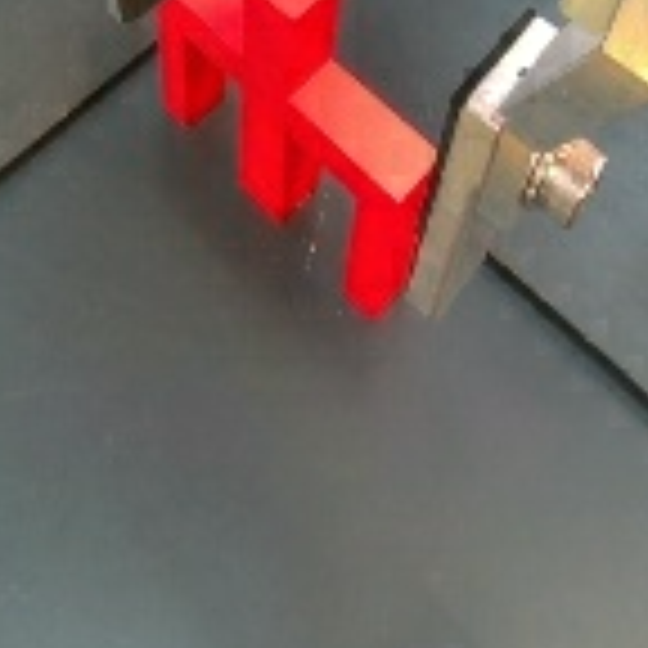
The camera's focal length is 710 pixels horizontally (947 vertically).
Out of the point at [51, 173] and the point at [447, 636], which is closer in? Answer: point at [447, 636]
Could you estimate how far the point at [150, 587] is from the camera (mm)? Just the number. Answer: 284
Please compute the straight-line distance between the point at [150, 587] and the point at [488, 380]. Use mm. Just the number. Answer: 169
Which is more close to camera, the point at [488, 380] or the point at [303, 641]? Answer: point at [303, 641]
How far is the point at [447, 636] to the point at [303, 641] (mm)? Just the number. Answer: 57
Distance, the point at [335, 501] to the point at [51, 173] (mm)? Just the number. Answer: 201
The point at [317, 303] is how far from the camera (mm)? Just the number. Answer: 350
